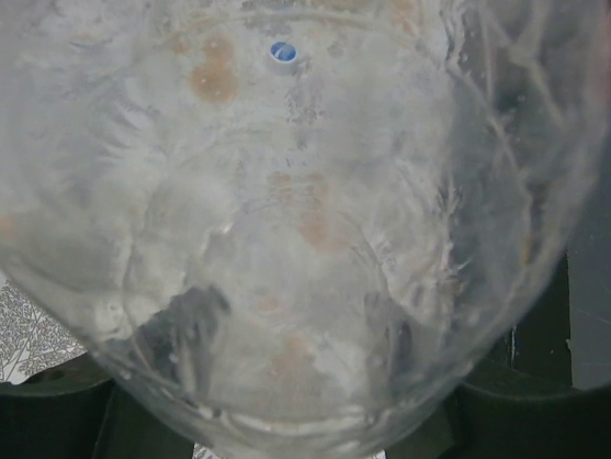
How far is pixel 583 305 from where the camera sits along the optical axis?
39.3cm

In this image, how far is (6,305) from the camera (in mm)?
295

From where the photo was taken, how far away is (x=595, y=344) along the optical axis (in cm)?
38.1

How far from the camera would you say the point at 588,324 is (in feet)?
1.269

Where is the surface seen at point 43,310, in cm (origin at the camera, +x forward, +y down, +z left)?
(29.9, 5.8, 18.8)

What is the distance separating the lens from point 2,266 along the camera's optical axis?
0.306m

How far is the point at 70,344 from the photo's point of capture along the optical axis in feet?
0.965

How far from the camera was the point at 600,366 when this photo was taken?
0.374 metres

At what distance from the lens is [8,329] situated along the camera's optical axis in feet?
0.949

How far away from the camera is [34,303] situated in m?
0.300
